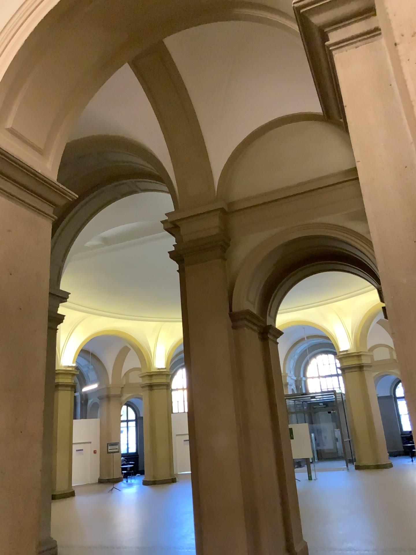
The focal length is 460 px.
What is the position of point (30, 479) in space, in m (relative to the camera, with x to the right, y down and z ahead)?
(-0.85, 1.00, 2.22)

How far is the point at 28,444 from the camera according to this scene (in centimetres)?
224

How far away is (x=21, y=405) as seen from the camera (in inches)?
88.7

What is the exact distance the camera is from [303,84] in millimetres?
2400

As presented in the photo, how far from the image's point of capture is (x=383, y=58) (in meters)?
1.55

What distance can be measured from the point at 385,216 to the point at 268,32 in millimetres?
1548

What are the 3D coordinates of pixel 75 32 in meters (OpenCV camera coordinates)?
(-0.75, -1.36, 2.62)

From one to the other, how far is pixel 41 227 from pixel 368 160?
6.08ft

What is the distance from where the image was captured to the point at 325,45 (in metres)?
1.75

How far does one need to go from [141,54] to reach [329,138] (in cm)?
149

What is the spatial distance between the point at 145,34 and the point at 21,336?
6.23 feet

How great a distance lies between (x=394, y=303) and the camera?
1345 mm

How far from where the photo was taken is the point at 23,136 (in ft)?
8.61

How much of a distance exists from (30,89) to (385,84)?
196 centimetres

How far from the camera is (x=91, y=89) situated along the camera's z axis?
293cm

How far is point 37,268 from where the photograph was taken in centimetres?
254

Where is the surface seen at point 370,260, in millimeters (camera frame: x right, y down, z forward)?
(509, -36, 1438)
